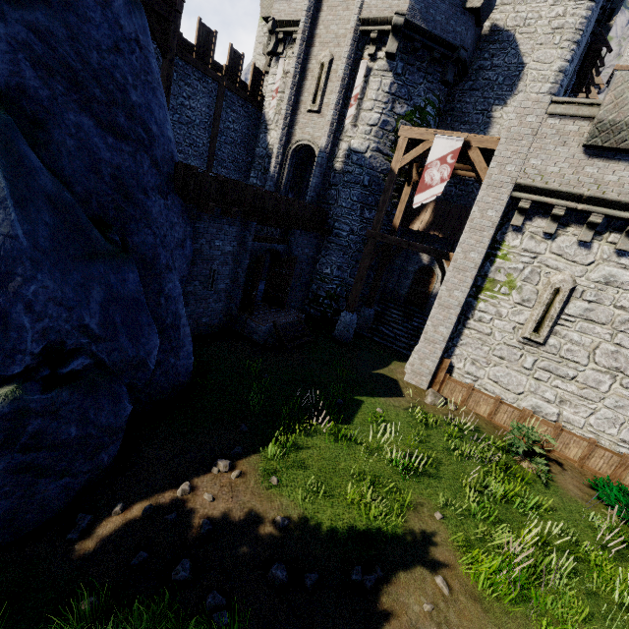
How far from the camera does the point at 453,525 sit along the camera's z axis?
6969 mm

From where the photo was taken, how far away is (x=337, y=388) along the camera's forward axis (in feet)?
34.8

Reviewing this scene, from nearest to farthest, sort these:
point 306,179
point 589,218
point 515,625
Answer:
point 515,625 < point 589,218 < point 306,179

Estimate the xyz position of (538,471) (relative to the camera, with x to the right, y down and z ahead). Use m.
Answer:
(6.89, 4.83, 9.69)

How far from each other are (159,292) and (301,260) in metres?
9.12

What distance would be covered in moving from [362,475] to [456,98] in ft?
62.3

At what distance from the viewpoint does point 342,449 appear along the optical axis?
8266mm

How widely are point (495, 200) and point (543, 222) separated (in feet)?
5.71

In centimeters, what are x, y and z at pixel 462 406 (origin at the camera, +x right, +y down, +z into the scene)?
(591, 367, 1257)

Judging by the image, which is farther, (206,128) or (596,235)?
(206,128)

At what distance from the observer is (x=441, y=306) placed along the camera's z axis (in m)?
12.3

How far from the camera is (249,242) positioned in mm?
12289

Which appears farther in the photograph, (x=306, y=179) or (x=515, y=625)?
(x=306, y=179)

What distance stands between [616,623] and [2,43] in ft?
51.1

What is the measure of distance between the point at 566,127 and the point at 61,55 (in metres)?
13.3

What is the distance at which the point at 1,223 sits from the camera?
4.55m

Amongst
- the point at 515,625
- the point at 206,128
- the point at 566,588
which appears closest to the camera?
the point at 515,625

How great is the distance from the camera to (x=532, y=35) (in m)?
14.8

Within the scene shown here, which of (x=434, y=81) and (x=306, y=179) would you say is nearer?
(x=434, y=81)

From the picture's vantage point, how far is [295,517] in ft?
20.1

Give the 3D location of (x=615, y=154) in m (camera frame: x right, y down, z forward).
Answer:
(8.88, -4.71, 9.27)

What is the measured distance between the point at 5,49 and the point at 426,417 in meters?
13.3

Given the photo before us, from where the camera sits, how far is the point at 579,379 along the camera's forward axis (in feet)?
35.4
